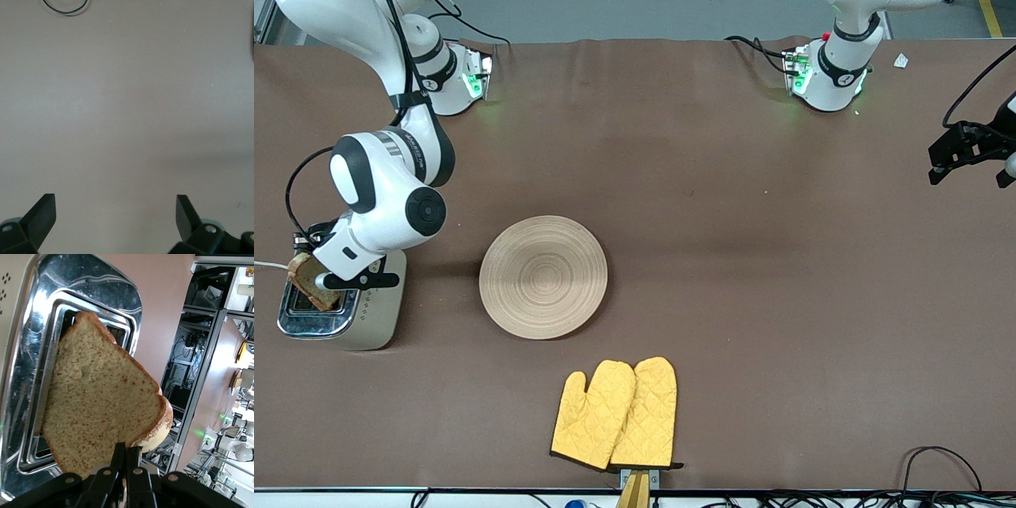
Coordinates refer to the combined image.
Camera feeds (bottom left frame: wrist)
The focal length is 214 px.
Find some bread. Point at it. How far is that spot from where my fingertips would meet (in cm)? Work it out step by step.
Where the fingertips would meet: at (127, 454), depth: about 16.4 cm
Bread: at (98, 403), depth: about 17.5 cm
Forward = object depth - fingertip depth = 17.5 - 16.4 = 1.1 cm
Right of the fingertips: about -2.4 cm
Down from the fingertips: about -3.8 cm
Straight-line distance = sqrt(forward^2 + right^2 + down^2) = sqrt(1.1^2 + (-2.4)^2 + (-3.8)^2) = 4.6 cm
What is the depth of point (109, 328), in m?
0.24
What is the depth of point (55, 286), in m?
0.16
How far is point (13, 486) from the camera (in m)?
0.18
